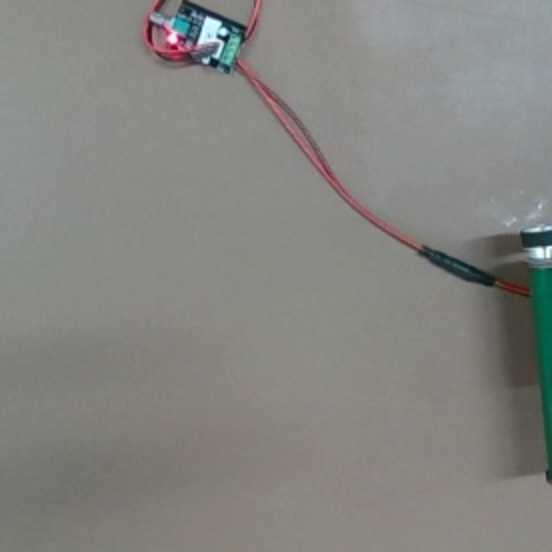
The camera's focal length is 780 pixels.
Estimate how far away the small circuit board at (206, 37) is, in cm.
54.5
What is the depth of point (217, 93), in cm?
55.5
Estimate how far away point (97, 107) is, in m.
0.555
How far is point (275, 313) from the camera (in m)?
0.581
